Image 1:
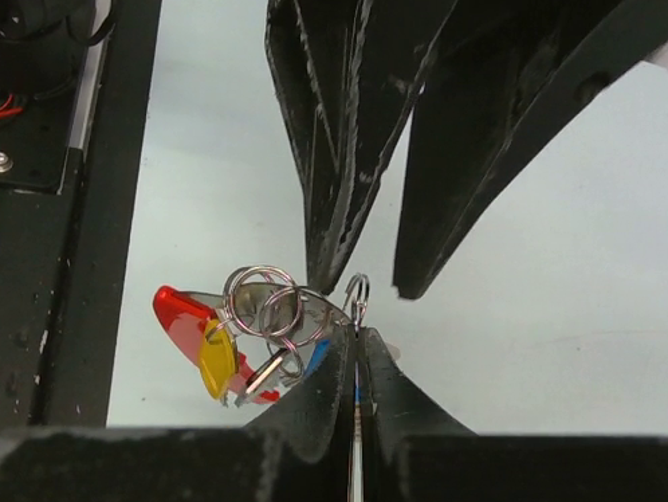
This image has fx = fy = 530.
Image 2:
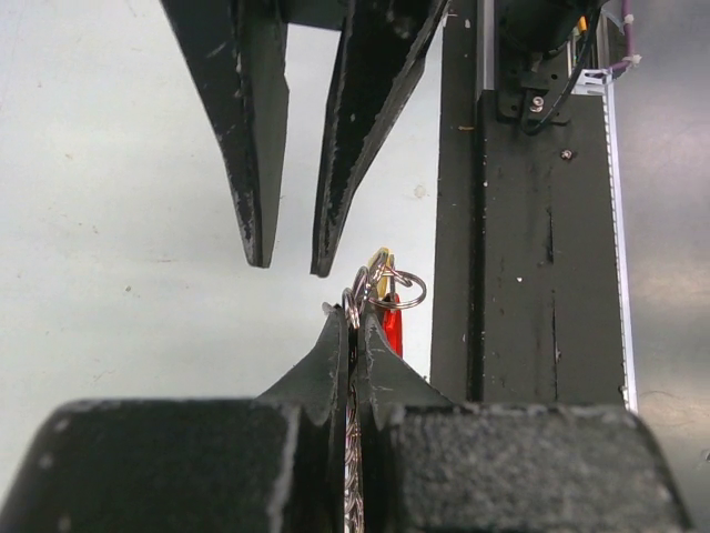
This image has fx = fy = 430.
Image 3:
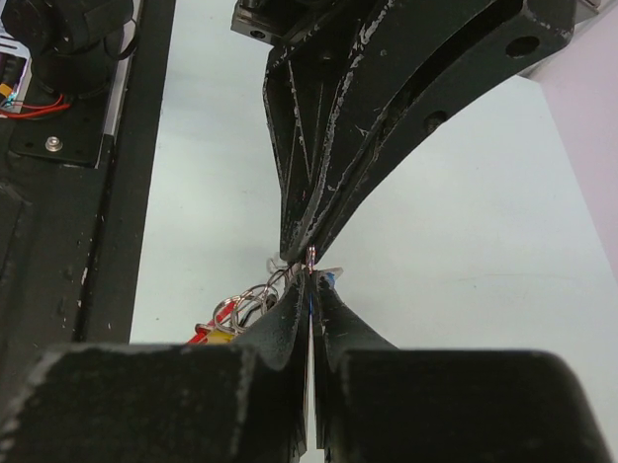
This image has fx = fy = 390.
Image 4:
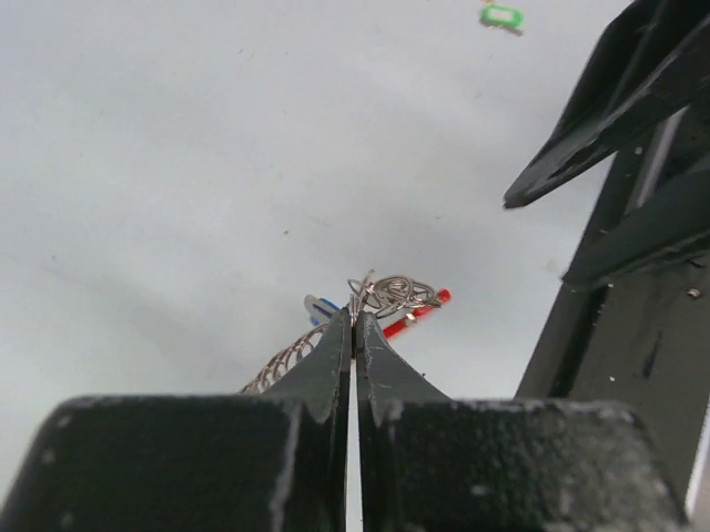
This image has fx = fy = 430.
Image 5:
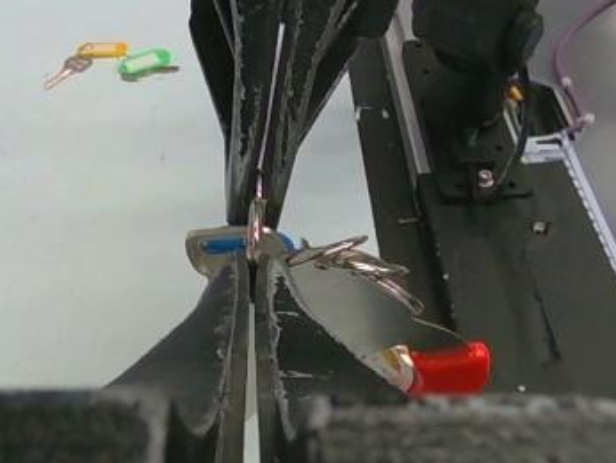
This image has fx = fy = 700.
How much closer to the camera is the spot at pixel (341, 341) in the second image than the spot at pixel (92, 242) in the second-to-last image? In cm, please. 26.4
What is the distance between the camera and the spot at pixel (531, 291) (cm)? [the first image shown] 49.3
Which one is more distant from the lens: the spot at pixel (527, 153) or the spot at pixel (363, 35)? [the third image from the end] spot at pixel (527, 153)
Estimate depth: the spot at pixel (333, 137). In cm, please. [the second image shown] 10.6
